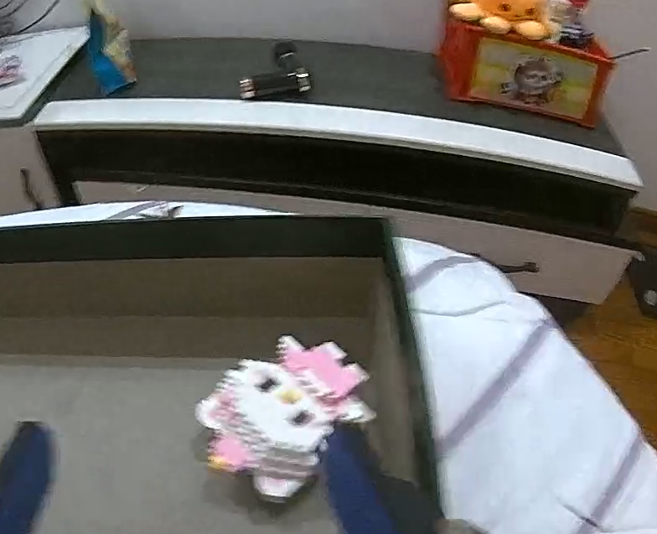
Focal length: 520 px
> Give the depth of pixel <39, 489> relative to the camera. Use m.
Maybe 0.09 m.
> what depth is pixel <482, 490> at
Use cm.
17 cm, roughly.
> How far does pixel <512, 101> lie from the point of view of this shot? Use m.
Roughly 0.95 m.
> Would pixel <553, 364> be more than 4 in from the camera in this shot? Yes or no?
yes
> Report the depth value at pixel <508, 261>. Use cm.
102 cm.
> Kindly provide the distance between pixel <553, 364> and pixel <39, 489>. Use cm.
Around 20 cm, point to point.
